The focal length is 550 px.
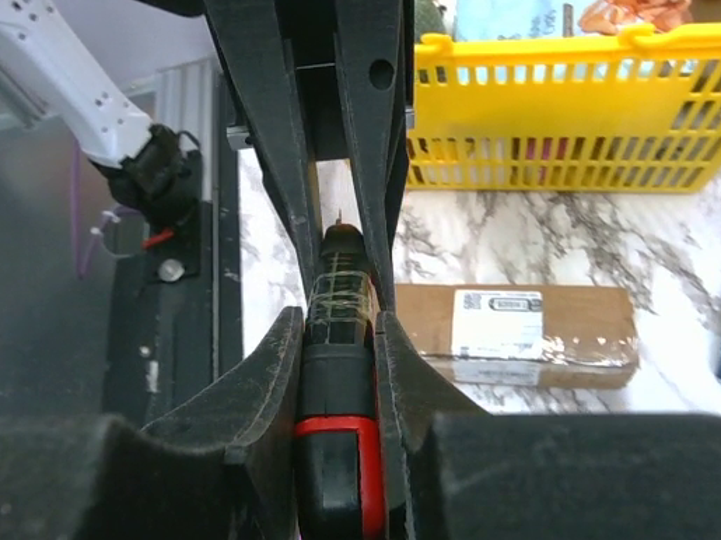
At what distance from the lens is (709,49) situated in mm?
385

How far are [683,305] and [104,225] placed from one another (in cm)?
69.2

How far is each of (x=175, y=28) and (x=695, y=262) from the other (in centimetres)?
75.8

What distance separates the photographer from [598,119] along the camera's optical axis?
1.600ft

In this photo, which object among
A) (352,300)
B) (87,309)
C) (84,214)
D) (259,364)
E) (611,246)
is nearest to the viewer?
(259,364)

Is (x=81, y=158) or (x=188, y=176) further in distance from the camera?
(x=81, y=158)

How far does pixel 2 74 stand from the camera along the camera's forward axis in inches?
30.30

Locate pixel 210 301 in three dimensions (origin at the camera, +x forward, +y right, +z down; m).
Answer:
(0.641, -0.174, 0.036)

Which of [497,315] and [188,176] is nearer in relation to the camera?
[497,315]

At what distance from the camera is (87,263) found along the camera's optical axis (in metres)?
0.703

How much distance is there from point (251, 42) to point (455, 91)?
34.4 cm

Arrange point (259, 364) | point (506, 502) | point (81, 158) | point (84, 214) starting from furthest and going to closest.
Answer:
point (81, 158) → point (84, 214) → point (259, 364) → point (506, 502)

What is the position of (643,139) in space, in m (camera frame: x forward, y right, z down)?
(0.504, 0.265, -0.122)

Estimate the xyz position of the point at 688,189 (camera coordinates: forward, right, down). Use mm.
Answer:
(573, 348, -85)

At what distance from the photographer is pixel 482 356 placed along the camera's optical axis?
471mm

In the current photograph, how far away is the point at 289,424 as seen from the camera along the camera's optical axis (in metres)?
0.077

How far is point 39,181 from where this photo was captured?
796mm

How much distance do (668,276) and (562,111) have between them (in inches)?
8.20

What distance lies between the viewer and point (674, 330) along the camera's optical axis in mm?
523

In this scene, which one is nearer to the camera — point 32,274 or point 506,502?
point 506,502

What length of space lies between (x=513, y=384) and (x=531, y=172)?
0.737ft

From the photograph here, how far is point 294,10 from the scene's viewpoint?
0.586 feet

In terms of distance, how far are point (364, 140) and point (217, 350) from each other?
480mm
